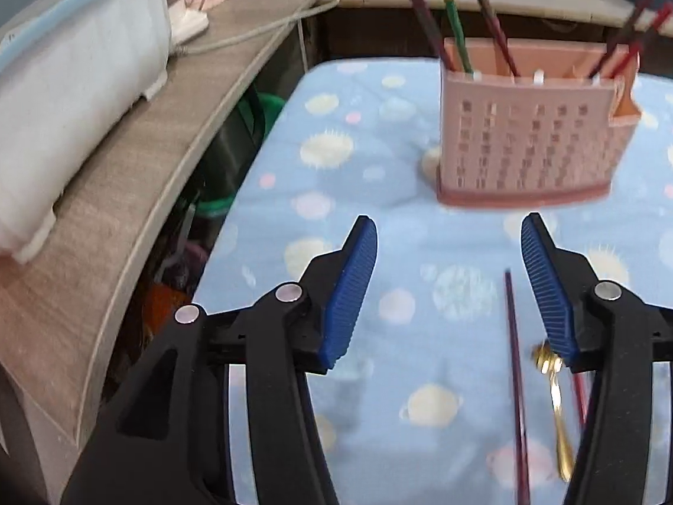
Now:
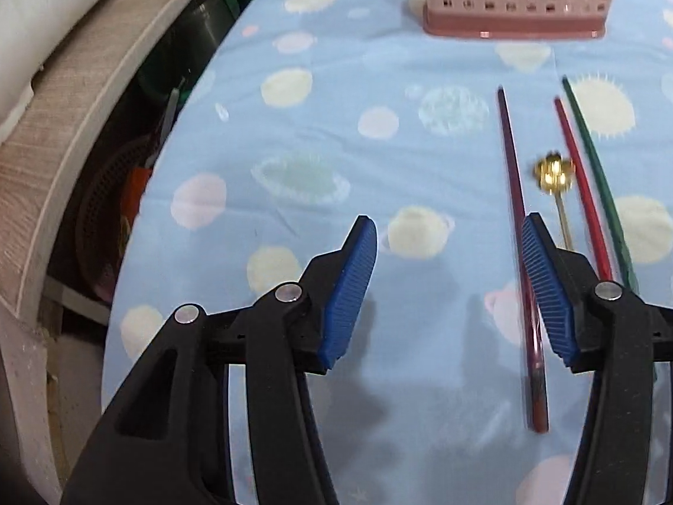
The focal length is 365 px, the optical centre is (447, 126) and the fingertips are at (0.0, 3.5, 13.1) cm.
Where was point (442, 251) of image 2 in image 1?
[451, 421]
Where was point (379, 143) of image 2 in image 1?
[399, 328]
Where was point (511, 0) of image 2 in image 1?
[522, 179]
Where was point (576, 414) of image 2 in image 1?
out of view
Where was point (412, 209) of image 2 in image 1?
[428, 387]
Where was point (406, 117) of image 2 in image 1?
[422, 301]
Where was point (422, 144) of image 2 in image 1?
[436, 329]
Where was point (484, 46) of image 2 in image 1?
[493, 220]
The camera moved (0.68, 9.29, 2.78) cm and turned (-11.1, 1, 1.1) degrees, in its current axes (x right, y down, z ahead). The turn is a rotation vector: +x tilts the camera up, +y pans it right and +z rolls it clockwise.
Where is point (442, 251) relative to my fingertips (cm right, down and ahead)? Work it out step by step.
In image 1: (451, 421)
Lens distortion: too large to triangulate
Depth by eye ~ 20.0 cm
Right of the camera ~ -0.3 cm
Down from the camera ~ 7.1 cm
Offset = (right, down, depth) - fingertips = (-0.3, 7.1, 20.0) - (0.0, 3.5, 13.1) = (-0.3, 3.6, 6.9) cm
Between the fingers? no
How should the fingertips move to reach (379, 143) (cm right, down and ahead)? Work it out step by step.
In image 1: (399, 328)
Lens distortion: too large to triangulate
Depth by eye ~ 24.6 cm
Right of the camera = (x - centre x) * depth / focal length = (379 - 447) * 24.6 / 365 = -4.6 cm
Down from the camera = (y - centre y) * depth / focal length = (143 - 126) * 24.6 / 365 = 1.1 cm
Offset = (right, down, depth) - fingertips = (-4.6, 1.1, 24.6) - (0.0, 3.5, 13.1) = (-4.6, -2.4, 11.5) cm
Between the fingers? no
